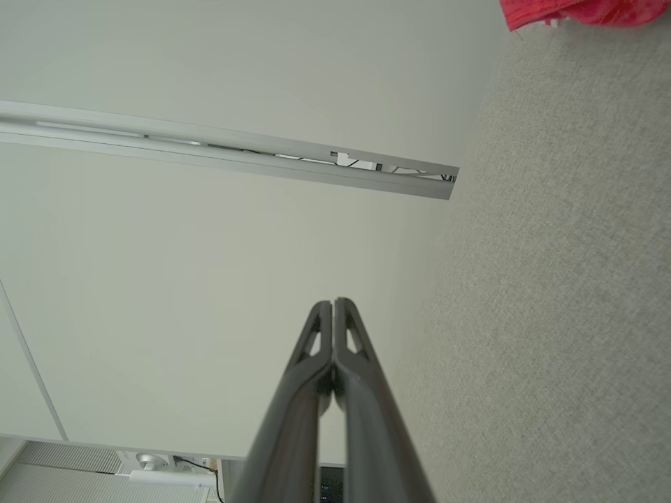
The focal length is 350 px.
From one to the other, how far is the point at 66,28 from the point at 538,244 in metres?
0.803

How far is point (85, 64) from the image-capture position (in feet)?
2.057

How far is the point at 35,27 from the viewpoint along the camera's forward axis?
1.969 feet

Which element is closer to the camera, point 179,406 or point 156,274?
point 156,274

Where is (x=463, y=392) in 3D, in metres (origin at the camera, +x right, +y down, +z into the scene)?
(0.109, 0.120, 0.285)

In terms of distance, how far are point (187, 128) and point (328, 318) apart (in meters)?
0.694

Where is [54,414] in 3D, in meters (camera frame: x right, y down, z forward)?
(-0.855, 0.494, 0.977)

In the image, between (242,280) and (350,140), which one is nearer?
(350,140)

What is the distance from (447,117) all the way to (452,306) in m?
0.451

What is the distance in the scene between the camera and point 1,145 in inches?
26.35

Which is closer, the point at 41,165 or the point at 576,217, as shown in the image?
the point at 576,217

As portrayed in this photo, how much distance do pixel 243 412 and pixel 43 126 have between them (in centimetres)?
84.9

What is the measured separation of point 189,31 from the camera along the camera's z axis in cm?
60.6

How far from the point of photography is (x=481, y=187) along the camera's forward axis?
327 millimetres

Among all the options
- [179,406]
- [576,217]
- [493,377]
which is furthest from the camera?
[179,406]

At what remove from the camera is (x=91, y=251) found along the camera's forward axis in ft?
2.519

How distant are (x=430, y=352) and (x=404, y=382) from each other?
112 millimetres

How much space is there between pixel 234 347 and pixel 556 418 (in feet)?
2.705

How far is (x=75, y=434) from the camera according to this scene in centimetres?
102.1

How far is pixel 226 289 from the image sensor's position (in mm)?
818

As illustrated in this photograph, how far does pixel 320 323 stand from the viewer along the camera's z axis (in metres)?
0.092

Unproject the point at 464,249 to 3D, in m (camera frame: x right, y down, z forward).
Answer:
(0.126, -0.002, 0.340)

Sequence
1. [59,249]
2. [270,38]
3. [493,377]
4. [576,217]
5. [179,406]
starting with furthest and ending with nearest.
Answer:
[179,406] → [59,249] → [270,38] → [493,377] → [576,217]
